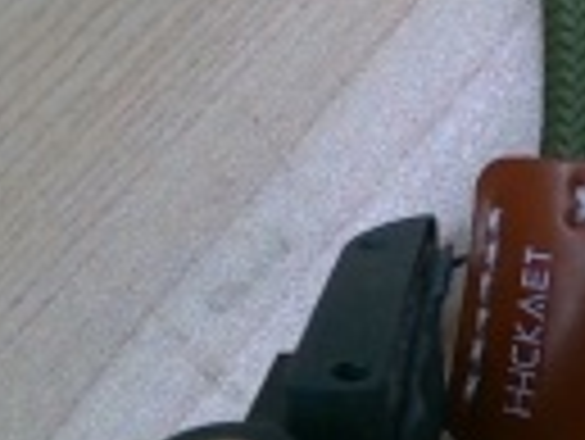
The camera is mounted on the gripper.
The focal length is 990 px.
How far away from the viewer does pixel <233, 179> sit? Approx. 0.12m.
How far away from the viewer does pixel <451, 15> sit? Approx. 0.12m.
How far away from the viewer does pixel <337, 333> sit? Approx. 0.08m.
How far away from the viewer does pixel <160, 161> sit? Approx. 0.12m.
How far away from the viewer does pixel <147, 224> sit? Approx. 0.12m.
How far away from the viewer does pixel <346, 260> sit? Approx. 0.09m.
